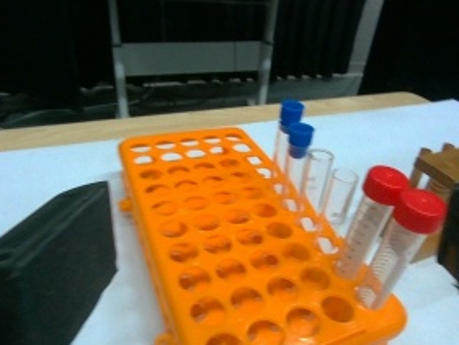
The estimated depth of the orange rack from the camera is eighteen centimetres.
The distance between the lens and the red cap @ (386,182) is seventeen centimetres.
